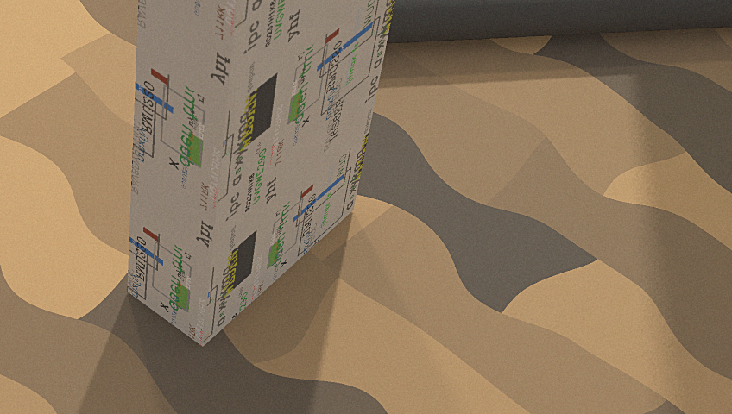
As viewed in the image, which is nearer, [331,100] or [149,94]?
[149,94]

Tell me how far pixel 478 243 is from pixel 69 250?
0.503ft

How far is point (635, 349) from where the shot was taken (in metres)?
0.590

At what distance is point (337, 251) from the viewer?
601 mm

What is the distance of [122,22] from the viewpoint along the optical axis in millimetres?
666

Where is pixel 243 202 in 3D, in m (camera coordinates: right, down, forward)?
(-0.040, -0.002, 0.523)

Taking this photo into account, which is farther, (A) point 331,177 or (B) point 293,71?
(A) point 331,177

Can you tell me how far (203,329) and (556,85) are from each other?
20.4 centimetres

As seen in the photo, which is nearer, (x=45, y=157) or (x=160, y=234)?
(x=160, y=234)

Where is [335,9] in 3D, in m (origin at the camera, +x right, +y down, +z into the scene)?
(-0.009, -0.061, 0.499)

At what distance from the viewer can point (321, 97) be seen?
1.734 ft

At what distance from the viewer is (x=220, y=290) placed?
54.8cm

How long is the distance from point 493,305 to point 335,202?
7.0 cm

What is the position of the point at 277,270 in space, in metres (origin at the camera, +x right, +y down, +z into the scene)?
(-0.032, 0.023, 0.583)

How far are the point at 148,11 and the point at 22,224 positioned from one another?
14.8 cm

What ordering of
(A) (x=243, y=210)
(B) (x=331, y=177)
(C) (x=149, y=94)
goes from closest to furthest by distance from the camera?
(C) (x=149, y=94)
(A) (x=243, y=210)
(B) (x=331, y=177)

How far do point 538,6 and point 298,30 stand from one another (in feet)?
0.699

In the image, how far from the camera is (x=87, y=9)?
0.668 meters

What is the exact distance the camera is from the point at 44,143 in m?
0.617

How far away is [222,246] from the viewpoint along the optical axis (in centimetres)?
52.9

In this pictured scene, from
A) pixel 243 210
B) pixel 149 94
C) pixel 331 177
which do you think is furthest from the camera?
pixel 331 177

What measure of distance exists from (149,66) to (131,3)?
0.642 feet

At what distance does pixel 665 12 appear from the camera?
690mm
